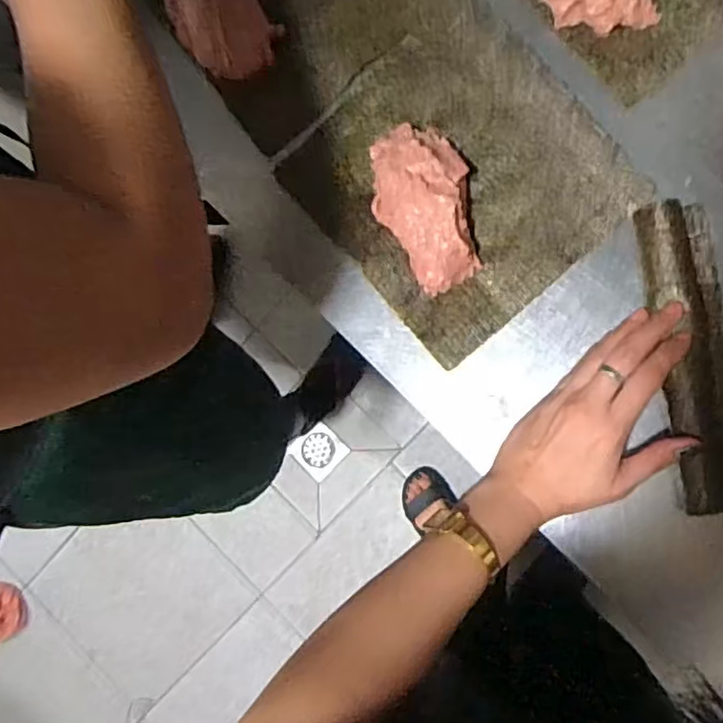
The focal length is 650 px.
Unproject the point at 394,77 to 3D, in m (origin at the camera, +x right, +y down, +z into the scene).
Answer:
(0.026, -0.204, 0.510)

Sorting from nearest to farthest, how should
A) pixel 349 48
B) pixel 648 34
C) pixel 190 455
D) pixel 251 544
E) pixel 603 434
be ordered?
pixel 603 434 → pixel 648 34 → pixel 349 48 → pixel 190 455 → pixel 251 544

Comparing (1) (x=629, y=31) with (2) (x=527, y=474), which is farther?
(1) (x=629, y=31)

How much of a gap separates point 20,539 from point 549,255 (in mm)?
1395

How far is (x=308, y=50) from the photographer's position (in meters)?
0.521

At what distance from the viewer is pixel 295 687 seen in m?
0.310

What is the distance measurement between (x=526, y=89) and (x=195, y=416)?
1.422 ft

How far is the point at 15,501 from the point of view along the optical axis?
1.594ft

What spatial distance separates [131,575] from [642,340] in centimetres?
134.9

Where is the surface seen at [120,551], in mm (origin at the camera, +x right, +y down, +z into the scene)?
(-545, 437, 1457)

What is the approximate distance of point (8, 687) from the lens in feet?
4.862

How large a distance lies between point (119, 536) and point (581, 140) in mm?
1333

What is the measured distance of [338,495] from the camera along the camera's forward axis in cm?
135.3

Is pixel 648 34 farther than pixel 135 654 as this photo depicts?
No

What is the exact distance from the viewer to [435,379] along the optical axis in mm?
473

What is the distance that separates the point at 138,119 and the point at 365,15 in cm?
25.7

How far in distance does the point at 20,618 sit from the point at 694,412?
5.262 ft

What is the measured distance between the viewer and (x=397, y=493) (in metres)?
1.325

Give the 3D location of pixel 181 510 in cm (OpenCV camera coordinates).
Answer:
(-19.5, 16.5, 70.0)

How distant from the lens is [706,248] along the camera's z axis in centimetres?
44.2

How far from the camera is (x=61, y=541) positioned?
1.458 m

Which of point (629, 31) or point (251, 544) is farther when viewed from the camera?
point (251, 544)

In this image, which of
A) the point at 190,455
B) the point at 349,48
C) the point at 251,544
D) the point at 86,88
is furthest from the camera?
the point at 251,544
